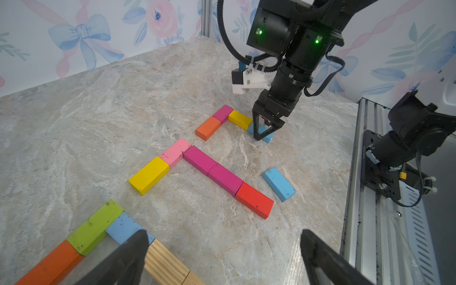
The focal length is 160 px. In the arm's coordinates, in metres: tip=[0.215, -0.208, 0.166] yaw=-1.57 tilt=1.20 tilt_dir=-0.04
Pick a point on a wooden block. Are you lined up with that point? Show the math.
Wooden block: at (165, 263)
Where the gripper would land if lowered vertically: (210, 269)
Error right in the picture ≈ -0.057 m
Error up in the picture ≈ 0.003 m
Picture right, in the arm's axes = (cos(yaw), sin(yaw)) = (cos(-1.57), sin(-1.57)) = (0.001, -1.000)
Picture up, in the arm's axes = (-sin(yaw), cos(yaw)) = (1.000, 0.001)
Move = error right · picture right + error up · picture up = -0.057 · (0.001, -1.000) + 0.003 · (1.000, 0.001) = (0.003, 0.057) m
Goal = tip + move = (0.215, -0.208) + (0.003, 0.057) = (0.218, -0.151) m
Length of the move = √(0.003² + 0.057²) = 0.057 m
Lined up (within 0.02 m)? 0.057 ≥ 0.02, so no
